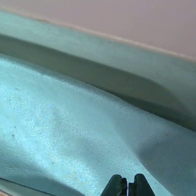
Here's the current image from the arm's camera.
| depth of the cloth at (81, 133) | 12.2 centimetres |
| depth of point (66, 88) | 11.0 centimetres |
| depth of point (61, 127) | 12.5 centimetres |
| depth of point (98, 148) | 12.0 centimetres |
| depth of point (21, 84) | 12.3 centimetres |
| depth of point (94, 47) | 10.2 centimetres |
